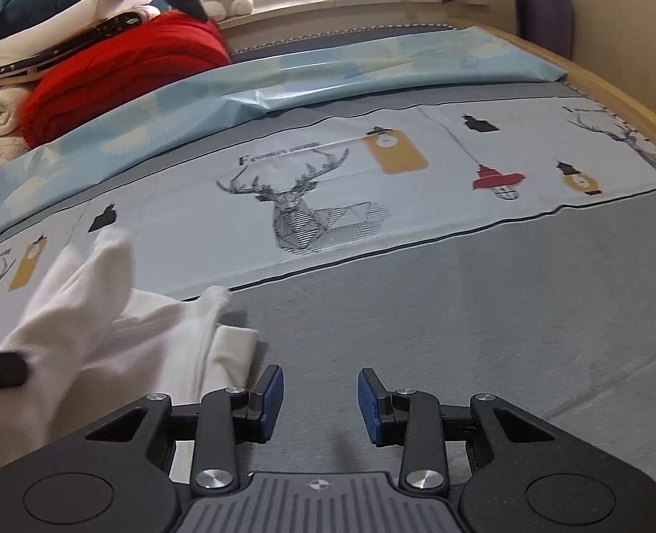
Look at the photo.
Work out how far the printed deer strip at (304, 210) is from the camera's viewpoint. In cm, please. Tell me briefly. Looks like 40.4cm.
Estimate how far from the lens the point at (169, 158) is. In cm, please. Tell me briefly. The depth is 58.1cm.
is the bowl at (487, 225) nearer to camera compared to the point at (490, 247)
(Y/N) The camera can't see the bowl from here.
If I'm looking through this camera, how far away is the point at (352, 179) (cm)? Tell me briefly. 43.4cm, roughly.
